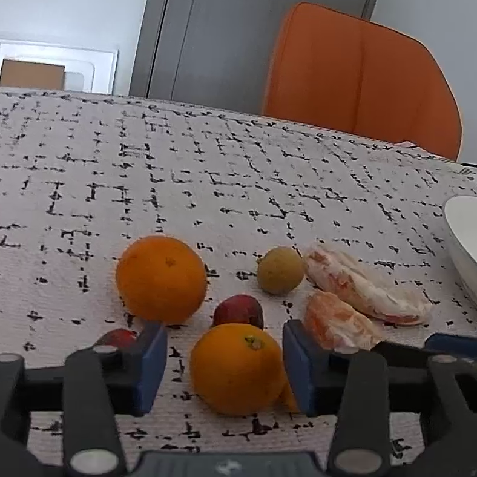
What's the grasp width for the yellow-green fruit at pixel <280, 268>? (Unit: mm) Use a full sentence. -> To fit around the yellow-green fruit at pixel <280, 268>, the fingers should spread 28 millimeters.
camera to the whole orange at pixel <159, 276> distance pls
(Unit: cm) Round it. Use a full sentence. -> Along the camera's viewing axis, the whole orange at pixel <159, 276> is 19 centimeters out.
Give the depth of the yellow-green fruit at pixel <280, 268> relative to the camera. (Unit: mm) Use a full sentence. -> The yellow-green fruit at pixel <280, 268> appears at a camera distance of 243 millimeters.
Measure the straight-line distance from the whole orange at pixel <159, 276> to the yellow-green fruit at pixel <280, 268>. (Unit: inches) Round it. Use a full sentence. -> The segment joining the whole orange at pixel <159, 276> and the yellow-green fruit at pixel <280, 268> has a length of 3 inches.
